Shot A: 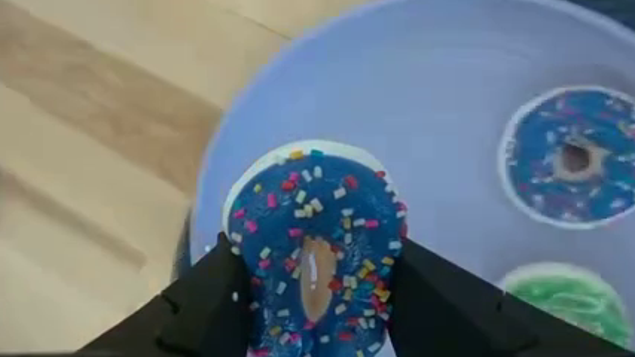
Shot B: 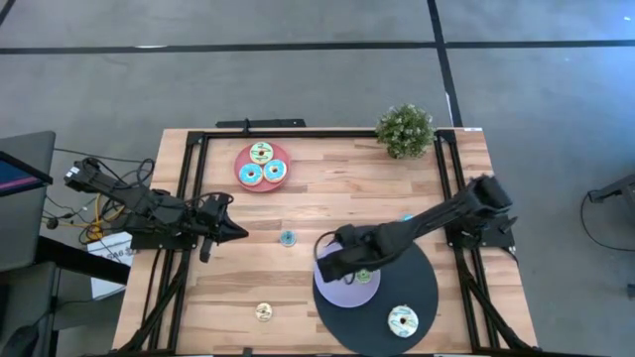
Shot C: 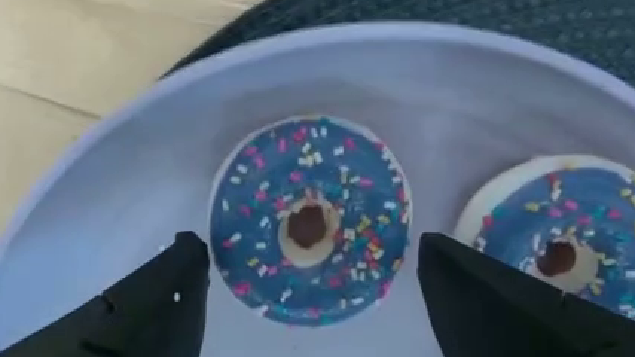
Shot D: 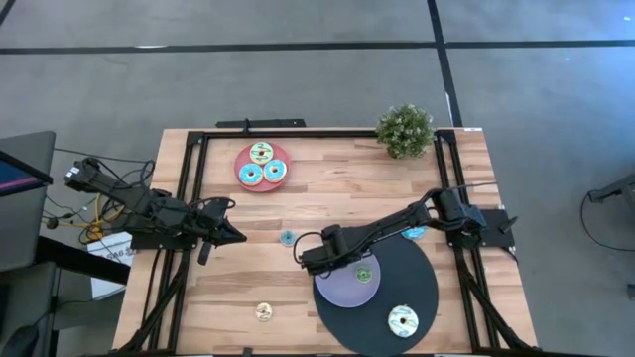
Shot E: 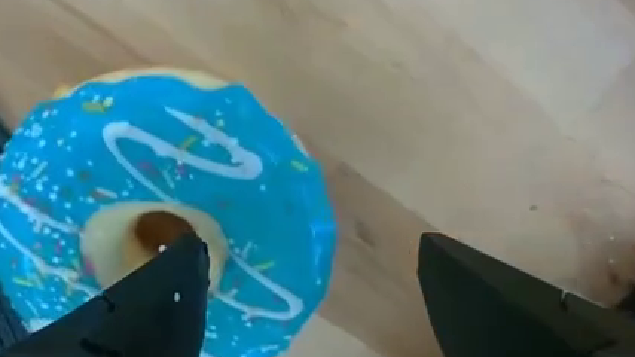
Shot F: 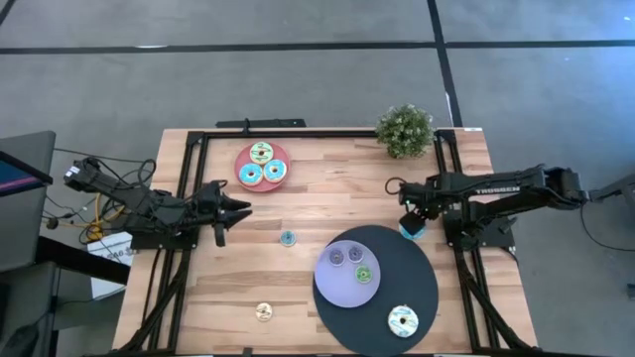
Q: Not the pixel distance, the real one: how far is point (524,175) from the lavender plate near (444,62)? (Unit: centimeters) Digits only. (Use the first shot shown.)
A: 4.9
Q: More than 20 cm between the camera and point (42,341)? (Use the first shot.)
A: yes
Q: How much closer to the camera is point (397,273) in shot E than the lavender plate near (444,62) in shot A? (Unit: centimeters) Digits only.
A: 3.6
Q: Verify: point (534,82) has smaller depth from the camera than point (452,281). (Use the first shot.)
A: no
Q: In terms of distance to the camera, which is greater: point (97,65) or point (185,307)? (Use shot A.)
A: point (97,65)
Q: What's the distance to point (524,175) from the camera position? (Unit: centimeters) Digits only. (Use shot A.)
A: 17.4
